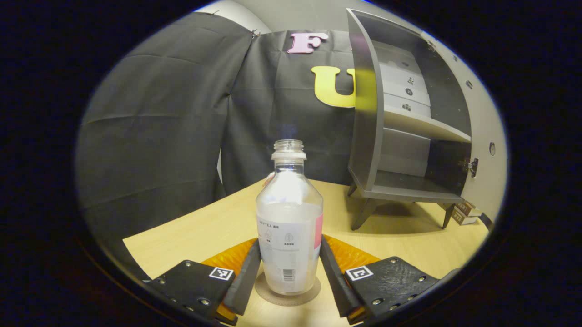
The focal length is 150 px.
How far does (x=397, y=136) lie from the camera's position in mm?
443

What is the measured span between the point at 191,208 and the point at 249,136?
61.2cm

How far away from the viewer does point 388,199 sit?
27.8 centimetres

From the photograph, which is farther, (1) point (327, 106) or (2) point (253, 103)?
(2) point (253, 103)

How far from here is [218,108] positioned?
2.454 ft

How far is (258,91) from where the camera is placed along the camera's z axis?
2.509 feet

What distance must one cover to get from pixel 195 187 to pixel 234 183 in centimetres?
30.4

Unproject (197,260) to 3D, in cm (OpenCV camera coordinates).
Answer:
(-17.4, 20.1, 17.0)

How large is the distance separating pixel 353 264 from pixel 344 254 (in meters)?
0.017

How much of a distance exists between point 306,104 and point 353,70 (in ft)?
1.249

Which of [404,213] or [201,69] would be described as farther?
[201,69]

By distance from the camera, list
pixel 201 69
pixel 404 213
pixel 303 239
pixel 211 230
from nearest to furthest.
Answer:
pixel 303 239
pixel 211 230
pixel 404 213
pixel 201 69

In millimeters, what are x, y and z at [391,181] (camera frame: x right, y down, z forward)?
(305, 56, 364)

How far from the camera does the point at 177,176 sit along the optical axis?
576 millimetres

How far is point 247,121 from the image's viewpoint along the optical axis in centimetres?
81.9

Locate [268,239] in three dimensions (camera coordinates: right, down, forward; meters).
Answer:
(-0.018, 0.066, 0.100)

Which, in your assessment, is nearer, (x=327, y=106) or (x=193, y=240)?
(x=193, y=240)

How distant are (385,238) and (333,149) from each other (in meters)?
0.546

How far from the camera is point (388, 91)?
445mm

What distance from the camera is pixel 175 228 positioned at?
23.8 centimetres

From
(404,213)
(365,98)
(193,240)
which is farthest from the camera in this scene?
(404,213)

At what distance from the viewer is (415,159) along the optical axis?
1.448 feet

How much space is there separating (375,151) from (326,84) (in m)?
0.617
